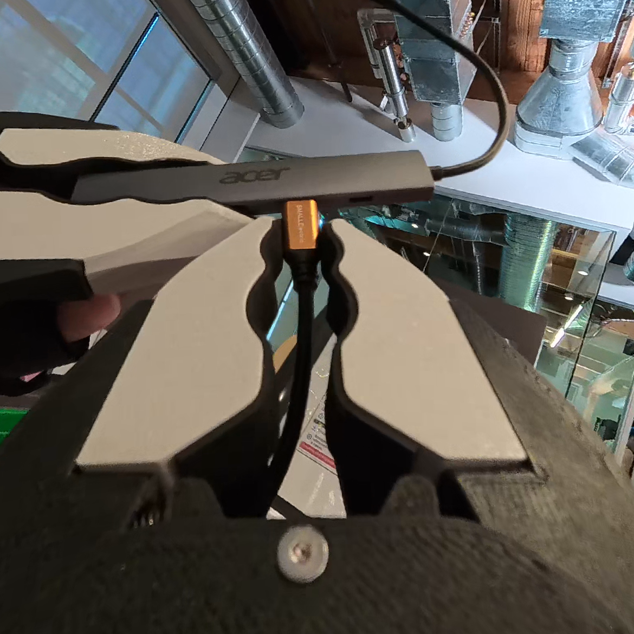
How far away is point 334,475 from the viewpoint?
535 mm

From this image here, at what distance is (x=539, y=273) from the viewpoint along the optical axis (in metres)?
5.002

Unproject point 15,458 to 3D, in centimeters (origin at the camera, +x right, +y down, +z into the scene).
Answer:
(-4.4, 2.0, 6.7)

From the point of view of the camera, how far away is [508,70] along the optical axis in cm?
300.0

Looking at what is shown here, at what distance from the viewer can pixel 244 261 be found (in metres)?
0.106

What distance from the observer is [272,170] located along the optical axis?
143 millimetres

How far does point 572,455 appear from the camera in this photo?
0.228 ft

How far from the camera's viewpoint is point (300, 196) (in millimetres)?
141

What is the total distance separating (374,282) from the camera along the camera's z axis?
0.101 metres

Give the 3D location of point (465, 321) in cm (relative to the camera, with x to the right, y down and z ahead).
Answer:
(3.0, 0.0, 9.1)

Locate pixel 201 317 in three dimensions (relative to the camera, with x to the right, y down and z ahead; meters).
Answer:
(-0.024, -0.001, 0.091)

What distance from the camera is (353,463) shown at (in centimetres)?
7.9
